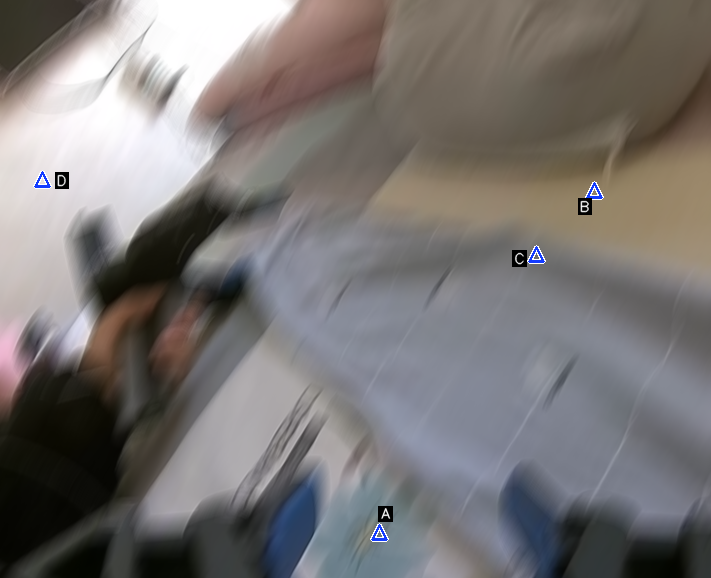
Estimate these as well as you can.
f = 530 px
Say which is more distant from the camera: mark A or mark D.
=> mark D
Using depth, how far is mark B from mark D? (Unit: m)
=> 1.712
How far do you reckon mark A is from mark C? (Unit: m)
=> 0.174
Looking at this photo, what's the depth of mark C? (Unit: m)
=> 0.290
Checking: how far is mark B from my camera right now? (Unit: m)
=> 0.298
